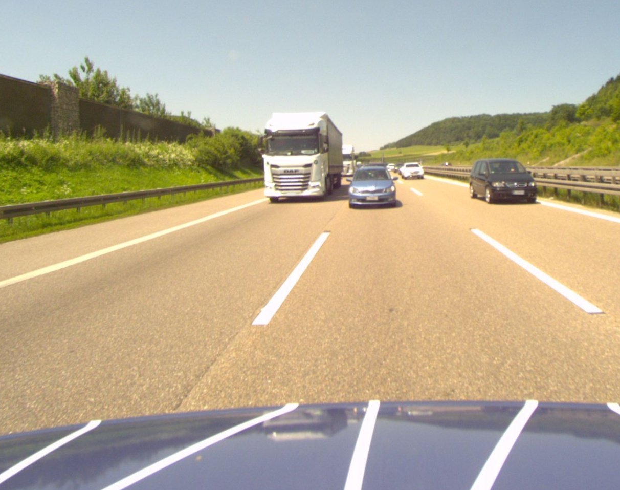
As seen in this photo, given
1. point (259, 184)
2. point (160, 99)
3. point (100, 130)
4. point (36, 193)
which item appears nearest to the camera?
point (36, 193)

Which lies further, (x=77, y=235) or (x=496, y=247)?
(x=77, y=235)

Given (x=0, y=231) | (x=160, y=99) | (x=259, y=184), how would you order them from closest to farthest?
(x=0, y=231), (x=259, y=184), (x=160, y=99)

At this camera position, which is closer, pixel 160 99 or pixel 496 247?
pixel 496 247

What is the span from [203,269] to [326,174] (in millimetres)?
13140

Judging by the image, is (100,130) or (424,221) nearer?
(424,221)

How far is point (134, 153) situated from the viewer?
2767cm

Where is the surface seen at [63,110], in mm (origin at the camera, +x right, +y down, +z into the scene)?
(-12270, -6935, 24817)

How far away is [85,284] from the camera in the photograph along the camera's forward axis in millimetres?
7678

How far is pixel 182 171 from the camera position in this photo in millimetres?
31794

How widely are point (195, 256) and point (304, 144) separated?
1303 centimetres

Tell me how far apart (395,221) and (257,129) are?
43.6 m

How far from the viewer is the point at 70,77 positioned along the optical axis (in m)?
32.2

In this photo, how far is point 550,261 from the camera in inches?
283

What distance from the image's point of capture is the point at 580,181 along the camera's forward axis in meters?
17.6

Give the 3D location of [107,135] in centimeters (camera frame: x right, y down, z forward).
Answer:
(-1203, -681, 2967)

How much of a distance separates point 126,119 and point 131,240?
22.8 m

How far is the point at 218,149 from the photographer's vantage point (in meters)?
40.0

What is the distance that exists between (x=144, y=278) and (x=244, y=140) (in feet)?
138

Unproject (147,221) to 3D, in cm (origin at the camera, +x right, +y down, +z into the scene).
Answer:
(-498, -84, 1573)

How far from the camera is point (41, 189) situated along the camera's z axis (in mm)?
18501

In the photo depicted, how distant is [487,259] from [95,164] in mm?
21459

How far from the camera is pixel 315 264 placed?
26.6 feet
